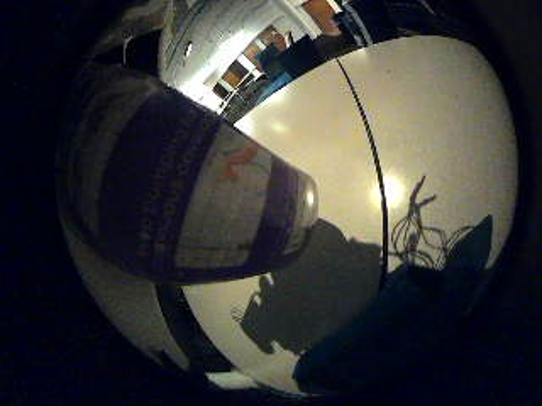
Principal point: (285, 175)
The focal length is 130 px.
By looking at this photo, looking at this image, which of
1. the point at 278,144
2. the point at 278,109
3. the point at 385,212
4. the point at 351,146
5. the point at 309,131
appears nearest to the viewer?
the point at 385,212

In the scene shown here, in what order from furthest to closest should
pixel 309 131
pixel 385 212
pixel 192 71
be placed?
1. pixel 192 71
2. pixel 309 131
3. pixel 385 212

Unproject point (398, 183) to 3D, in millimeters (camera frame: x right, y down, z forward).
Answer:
(113, 14, 103)

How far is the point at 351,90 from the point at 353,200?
20.8cm

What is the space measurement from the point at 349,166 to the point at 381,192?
49 mm

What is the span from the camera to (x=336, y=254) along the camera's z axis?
0.110 meters

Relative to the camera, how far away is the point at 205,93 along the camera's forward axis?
2.942m

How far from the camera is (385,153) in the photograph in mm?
126

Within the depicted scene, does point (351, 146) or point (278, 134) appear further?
point (278, 134)

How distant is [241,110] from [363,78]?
3.135m

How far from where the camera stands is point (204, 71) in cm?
249.8

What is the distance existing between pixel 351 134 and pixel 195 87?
417.8 cm

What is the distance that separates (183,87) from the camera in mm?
2258

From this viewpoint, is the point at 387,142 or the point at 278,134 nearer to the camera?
the point at 387,142

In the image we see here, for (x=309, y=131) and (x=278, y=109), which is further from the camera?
(x=278, y=109)

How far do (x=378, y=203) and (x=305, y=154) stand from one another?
13.2 centimetres

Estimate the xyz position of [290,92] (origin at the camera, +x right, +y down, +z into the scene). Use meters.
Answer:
(0.009, -0.251, 0.375)

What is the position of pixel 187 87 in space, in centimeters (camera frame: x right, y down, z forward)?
(-261.1, -214.4, 234.3)

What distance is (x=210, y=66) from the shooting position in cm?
258.3

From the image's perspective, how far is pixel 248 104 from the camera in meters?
2.877

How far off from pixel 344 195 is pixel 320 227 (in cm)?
4.6

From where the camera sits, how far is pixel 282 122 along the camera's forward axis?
0.309 metres

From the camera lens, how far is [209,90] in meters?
2.974
